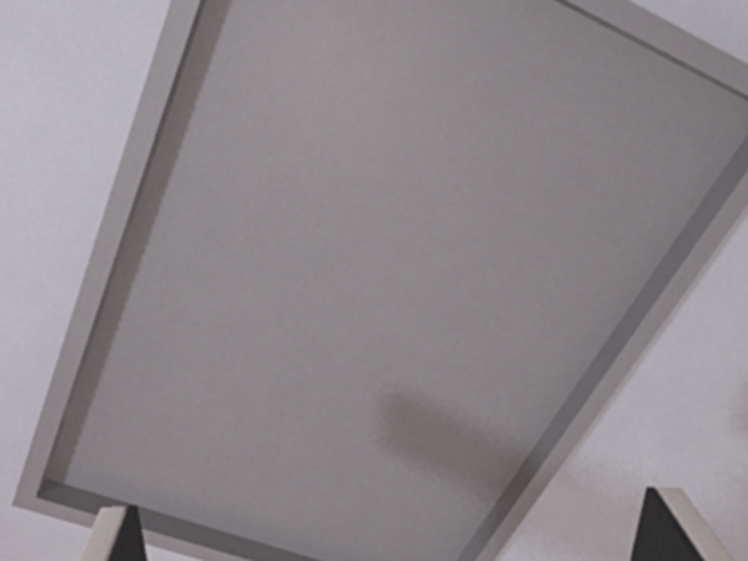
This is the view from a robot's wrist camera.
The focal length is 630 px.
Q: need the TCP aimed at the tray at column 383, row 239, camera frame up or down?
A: up
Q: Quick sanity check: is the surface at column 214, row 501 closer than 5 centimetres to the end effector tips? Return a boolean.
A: false
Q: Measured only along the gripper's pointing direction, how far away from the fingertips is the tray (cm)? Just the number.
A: 7.4
